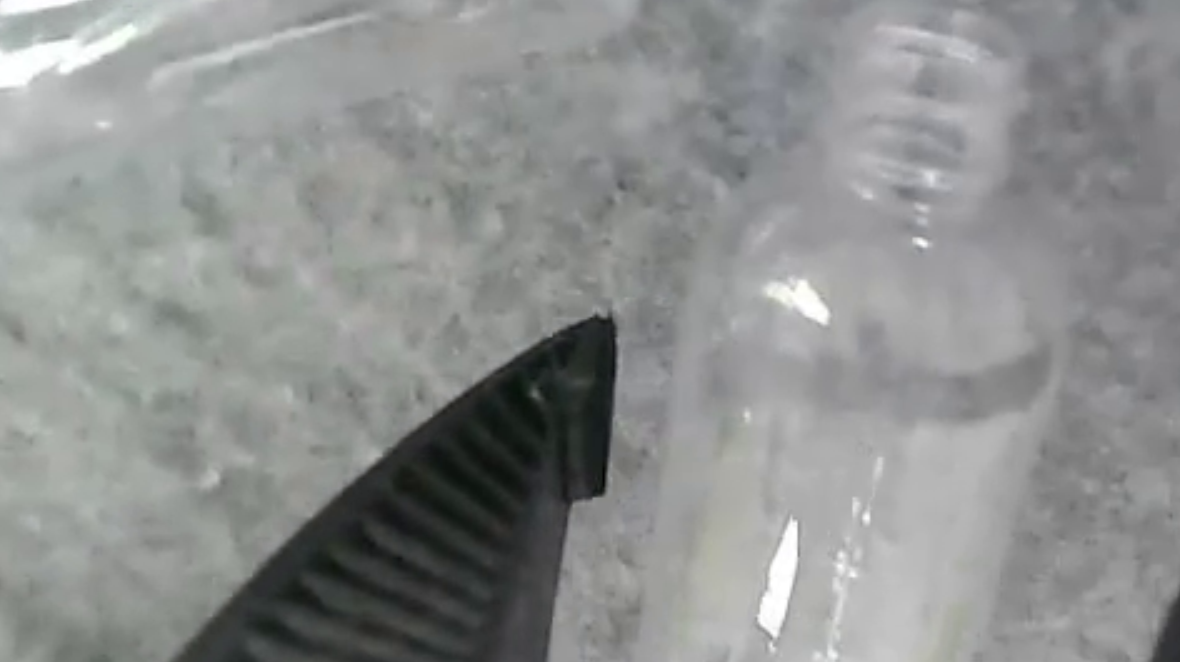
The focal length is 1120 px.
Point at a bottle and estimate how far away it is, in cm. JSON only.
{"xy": [866, 378], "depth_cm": 14.6}
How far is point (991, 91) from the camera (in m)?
0.138
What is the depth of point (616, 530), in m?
0.168
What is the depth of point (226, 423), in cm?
16.7
